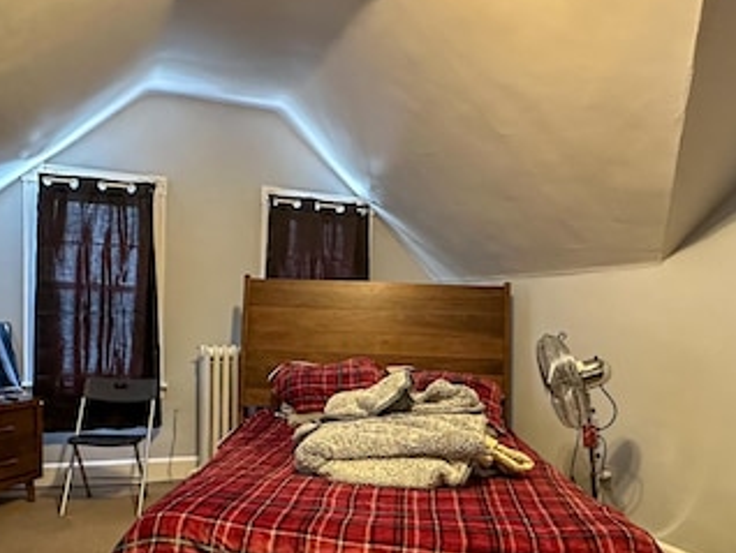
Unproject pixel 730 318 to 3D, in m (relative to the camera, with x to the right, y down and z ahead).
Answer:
(1.32, 0.17, 2.74)

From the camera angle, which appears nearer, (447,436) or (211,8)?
(447,436)

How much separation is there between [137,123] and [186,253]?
0.82 meters

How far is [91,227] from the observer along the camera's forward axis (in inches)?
169

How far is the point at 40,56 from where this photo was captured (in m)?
2.76

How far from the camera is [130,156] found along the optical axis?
14.7ft

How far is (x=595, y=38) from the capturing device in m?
2.46

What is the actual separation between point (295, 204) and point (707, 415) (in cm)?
282

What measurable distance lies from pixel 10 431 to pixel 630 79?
316 centimetres

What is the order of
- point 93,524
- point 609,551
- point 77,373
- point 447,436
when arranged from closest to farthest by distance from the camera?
point 609,551
point 447,436
point 93,524
point 77,373

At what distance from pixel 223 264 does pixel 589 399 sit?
2456 mm

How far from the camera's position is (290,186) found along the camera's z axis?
15.9 feet

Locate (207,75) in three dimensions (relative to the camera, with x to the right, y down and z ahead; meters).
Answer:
(-0.91, -1.11, 4.26)

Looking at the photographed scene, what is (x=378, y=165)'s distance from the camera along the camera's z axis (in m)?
4.32

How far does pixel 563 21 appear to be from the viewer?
2.50 m

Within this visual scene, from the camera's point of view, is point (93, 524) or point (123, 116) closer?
point (93, 524)

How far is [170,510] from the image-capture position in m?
1.87

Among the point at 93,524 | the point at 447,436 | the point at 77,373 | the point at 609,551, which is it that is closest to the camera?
the point at 609,551

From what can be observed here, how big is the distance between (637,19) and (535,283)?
185 cm

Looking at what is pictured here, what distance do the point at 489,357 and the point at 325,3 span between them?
1.95 metres

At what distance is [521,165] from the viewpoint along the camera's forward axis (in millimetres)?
3269

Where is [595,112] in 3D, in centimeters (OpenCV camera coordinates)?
(79, -56, 271)

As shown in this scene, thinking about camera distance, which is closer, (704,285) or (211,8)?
(704,285)
